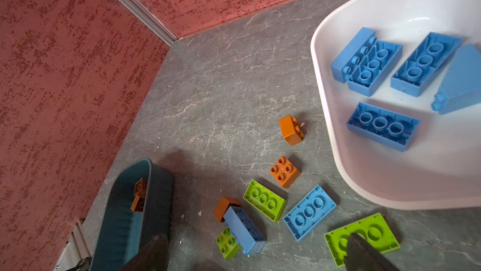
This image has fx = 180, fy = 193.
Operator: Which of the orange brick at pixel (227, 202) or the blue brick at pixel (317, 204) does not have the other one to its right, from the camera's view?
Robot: the blue brick
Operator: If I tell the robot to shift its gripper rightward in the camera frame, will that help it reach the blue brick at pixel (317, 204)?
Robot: yes
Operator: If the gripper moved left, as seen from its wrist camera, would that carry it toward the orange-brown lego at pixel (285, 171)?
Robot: no
